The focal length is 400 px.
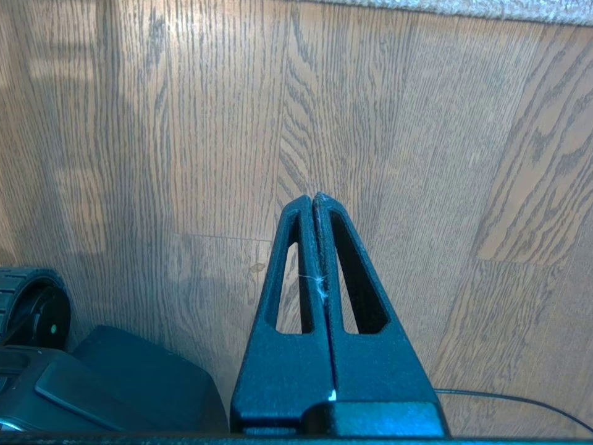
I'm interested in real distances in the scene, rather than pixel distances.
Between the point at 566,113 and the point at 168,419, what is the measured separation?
1.745ft

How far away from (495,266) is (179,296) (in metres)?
0.413

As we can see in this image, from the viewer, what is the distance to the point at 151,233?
19.49 inches

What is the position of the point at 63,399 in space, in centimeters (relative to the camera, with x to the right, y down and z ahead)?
(-19.5, 14.8, 32.2)

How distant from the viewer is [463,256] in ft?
1.652

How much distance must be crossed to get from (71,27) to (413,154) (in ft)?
1.265

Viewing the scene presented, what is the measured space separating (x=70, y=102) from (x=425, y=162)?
40.1cm

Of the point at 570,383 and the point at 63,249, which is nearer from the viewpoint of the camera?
the point at 63,249

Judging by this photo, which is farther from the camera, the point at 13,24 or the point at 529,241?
the point at 529,241

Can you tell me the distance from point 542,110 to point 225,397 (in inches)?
22.19

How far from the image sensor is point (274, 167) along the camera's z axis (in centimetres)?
45.9

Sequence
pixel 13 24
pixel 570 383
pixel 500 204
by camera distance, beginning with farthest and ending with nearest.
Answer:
pixel 570 383 → pixel 500 204 → pixel 13 24

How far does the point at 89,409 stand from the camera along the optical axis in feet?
1.091

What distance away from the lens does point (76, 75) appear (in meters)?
0.418

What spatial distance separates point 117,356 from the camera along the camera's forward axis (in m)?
0.461

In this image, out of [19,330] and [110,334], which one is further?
[110,334]

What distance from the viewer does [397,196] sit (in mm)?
471

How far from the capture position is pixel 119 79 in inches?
16.51

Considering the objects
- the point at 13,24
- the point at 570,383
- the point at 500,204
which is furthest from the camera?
the point at 570,383

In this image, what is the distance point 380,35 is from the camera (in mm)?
402

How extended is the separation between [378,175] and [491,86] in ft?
0.478

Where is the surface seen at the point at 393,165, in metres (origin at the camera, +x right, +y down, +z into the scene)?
(0.109, -0.064, 0.457)

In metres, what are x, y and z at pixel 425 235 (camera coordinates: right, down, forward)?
(0.157, 0.016, 0.492)
